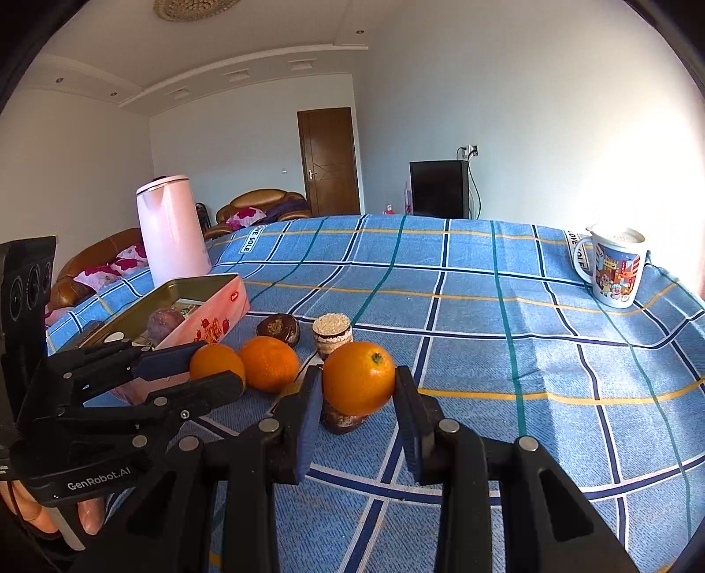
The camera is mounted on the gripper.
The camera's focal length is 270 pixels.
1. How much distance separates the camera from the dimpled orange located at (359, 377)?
10.4 cm.
